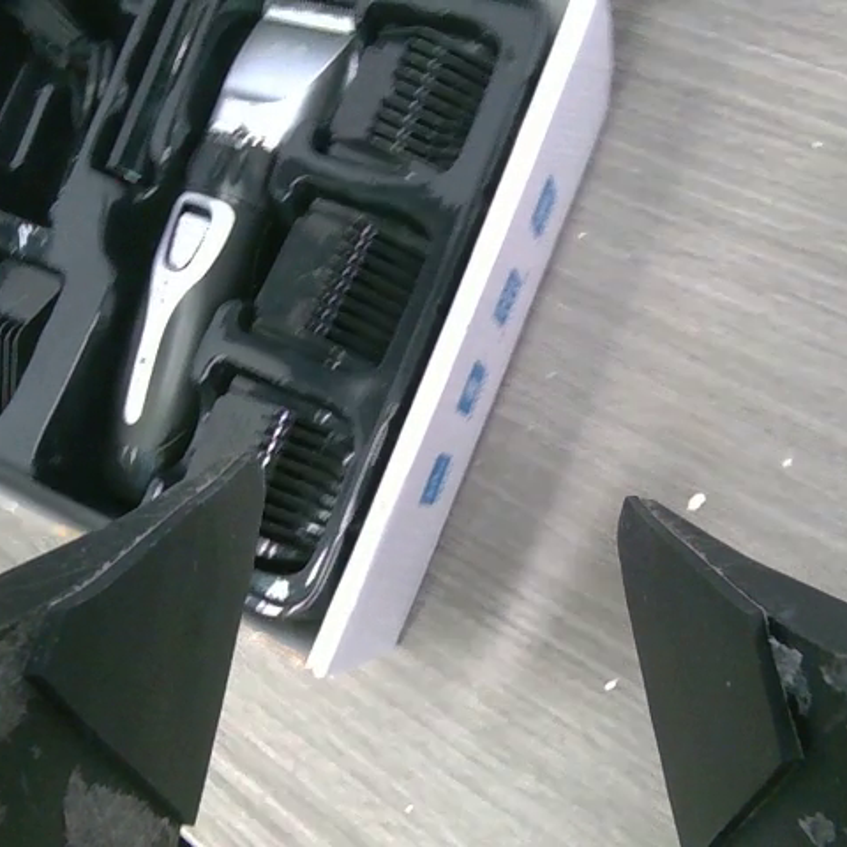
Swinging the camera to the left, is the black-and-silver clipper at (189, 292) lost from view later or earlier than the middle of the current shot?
later
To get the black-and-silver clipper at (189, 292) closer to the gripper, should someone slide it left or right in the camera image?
right
